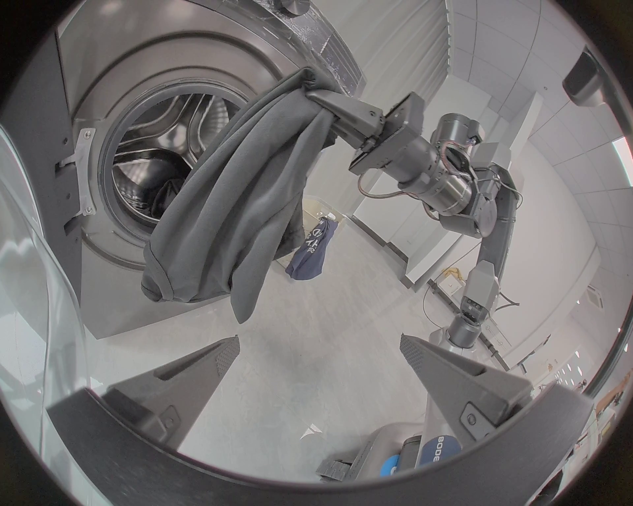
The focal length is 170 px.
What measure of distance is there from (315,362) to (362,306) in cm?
54.8

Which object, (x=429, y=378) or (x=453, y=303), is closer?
(x=429, y=378)

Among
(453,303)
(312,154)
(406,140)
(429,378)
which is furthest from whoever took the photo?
(453,303)

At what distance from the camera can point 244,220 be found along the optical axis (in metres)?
0.147

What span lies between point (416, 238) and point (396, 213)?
0.473 metres

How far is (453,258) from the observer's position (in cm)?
189.9

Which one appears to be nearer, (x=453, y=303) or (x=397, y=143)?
(x=397, y=143)

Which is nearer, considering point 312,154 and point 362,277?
point 312,154

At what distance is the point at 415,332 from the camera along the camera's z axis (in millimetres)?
1132

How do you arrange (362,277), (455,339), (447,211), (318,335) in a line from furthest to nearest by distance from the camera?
(362,277) → (318,335) → (455,339) → (447,211)

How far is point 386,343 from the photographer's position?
0.880 meters

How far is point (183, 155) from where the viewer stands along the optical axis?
0.390m

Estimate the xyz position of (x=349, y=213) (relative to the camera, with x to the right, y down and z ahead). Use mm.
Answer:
(500, -583, 2504)

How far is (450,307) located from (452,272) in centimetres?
55.9

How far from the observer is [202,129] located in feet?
1.245

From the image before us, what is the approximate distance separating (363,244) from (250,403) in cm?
189.1

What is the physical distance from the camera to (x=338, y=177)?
1.611m

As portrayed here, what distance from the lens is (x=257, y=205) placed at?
142 millimetres

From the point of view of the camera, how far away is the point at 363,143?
0.142 metres

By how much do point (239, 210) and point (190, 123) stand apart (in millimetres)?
460

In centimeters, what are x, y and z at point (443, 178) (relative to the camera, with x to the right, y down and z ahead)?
(13.4, -7.9, 14.6)

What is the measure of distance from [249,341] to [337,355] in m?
0.378

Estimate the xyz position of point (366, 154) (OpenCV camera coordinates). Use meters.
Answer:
(0.047, -0.092, 0.144)
